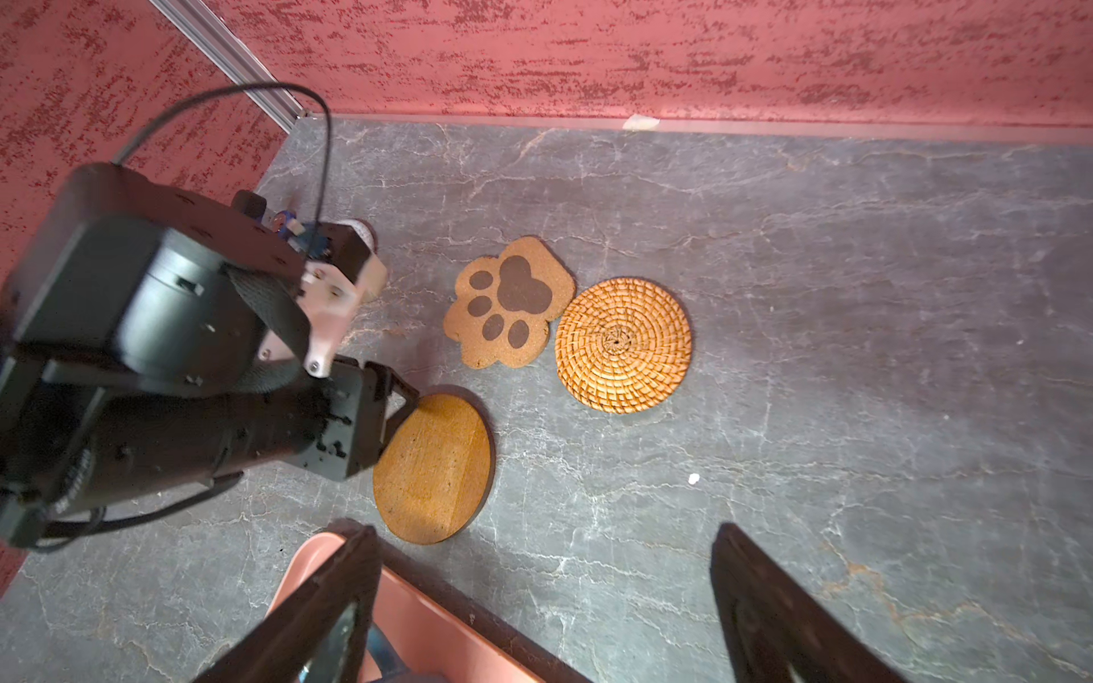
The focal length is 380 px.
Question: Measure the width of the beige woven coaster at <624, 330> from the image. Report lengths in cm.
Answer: 10.5 centimetres

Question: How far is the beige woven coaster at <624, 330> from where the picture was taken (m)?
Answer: 0.308 metres

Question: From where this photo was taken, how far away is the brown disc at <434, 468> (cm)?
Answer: 31.2 centimetres

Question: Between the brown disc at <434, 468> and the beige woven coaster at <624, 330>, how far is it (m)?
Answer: 0.185 metres

